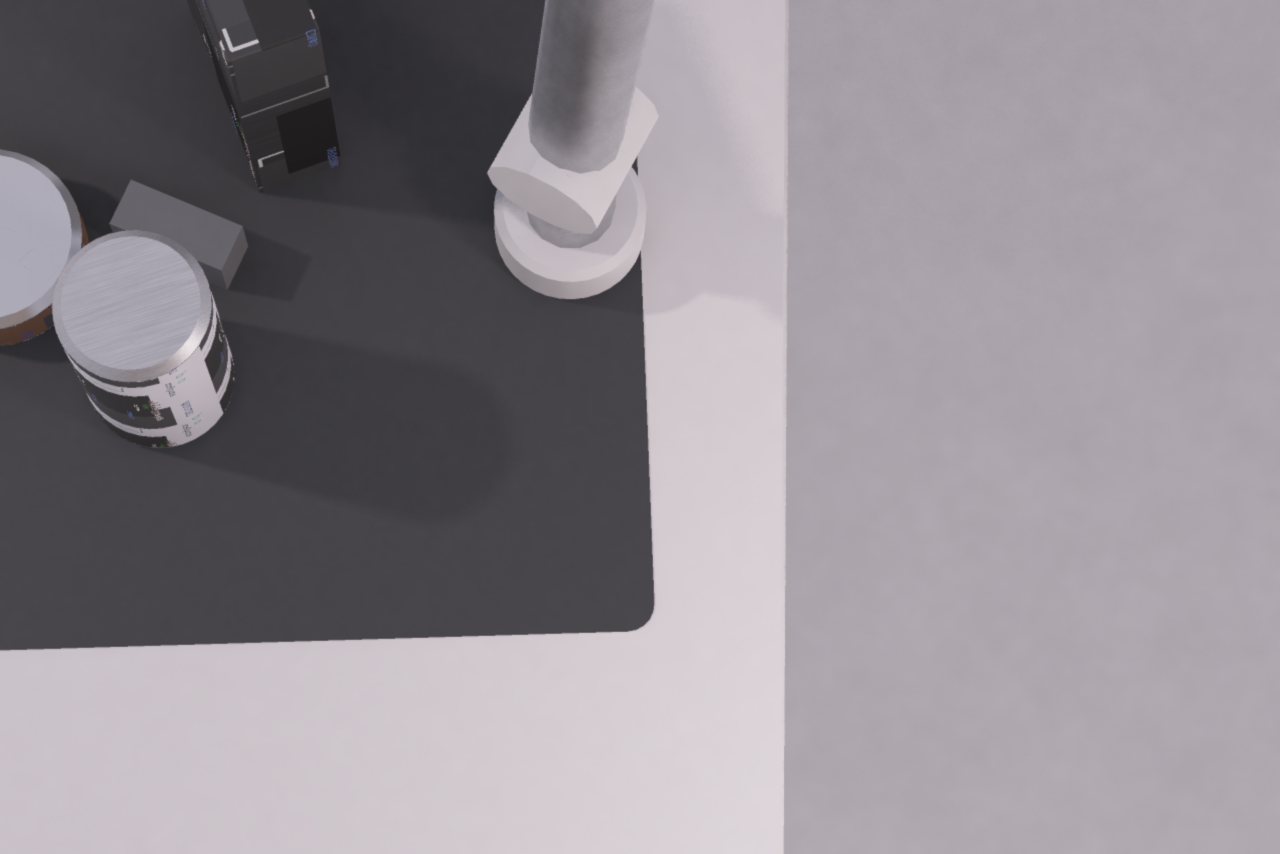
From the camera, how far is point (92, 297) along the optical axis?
1347mm

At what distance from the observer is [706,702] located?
1.438 meters

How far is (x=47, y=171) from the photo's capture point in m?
1.454

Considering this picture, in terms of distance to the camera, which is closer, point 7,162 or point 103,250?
point 103,250

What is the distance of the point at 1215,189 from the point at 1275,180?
0.140 ft

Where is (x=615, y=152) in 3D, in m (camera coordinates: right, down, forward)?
(-0.010, -0.114, 1.347)

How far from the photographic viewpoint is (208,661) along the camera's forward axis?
56.47 inches

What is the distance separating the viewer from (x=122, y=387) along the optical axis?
1352 mm

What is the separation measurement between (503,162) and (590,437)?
0.164 metres

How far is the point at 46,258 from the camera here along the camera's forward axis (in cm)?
144.1

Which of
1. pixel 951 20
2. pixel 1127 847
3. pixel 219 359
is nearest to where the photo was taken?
pixel 219 359

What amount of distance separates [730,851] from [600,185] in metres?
0.301

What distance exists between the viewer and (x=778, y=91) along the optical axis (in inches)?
59.46

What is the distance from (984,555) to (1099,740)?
144 millimetres

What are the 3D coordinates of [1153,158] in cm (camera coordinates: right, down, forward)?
(35.5, -18.6, 223.5)

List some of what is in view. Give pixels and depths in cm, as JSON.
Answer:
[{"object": "block", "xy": [186, 227], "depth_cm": 145.2}]

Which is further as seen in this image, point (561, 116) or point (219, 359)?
point (219, 359)

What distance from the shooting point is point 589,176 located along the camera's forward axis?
1350 mm
